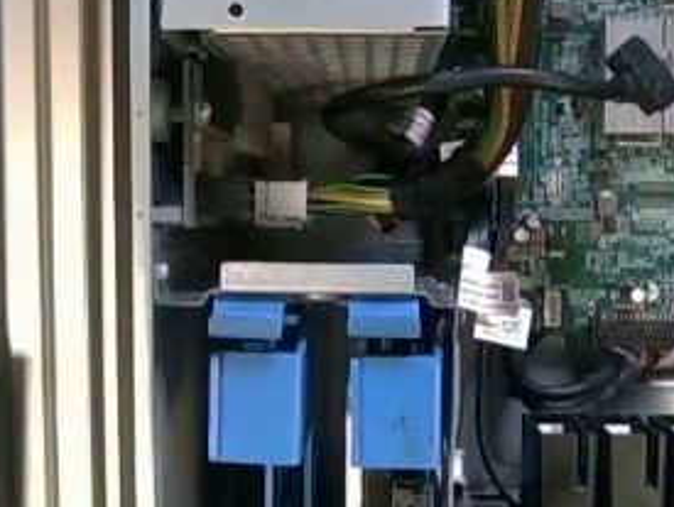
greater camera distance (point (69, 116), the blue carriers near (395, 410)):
Point (69, 116)
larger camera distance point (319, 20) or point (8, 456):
Point (8, 456)
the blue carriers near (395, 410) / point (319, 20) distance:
0.088 m
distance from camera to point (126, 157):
0.377 m
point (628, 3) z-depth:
0.351 m
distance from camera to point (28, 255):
0.381 m
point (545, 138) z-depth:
0.354 m
